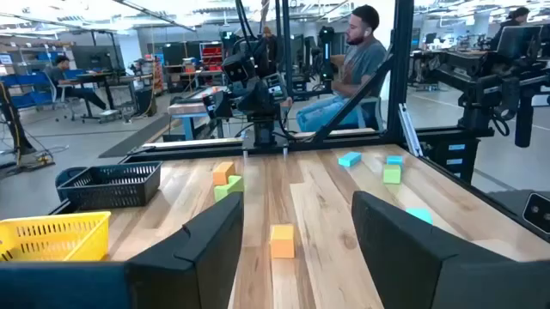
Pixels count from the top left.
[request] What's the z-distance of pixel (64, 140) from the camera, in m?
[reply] about 3.738 m
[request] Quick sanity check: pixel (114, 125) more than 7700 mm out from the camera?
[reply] nope
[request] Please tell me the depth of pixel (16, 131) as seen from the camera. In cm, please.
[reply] about 330.1 cm
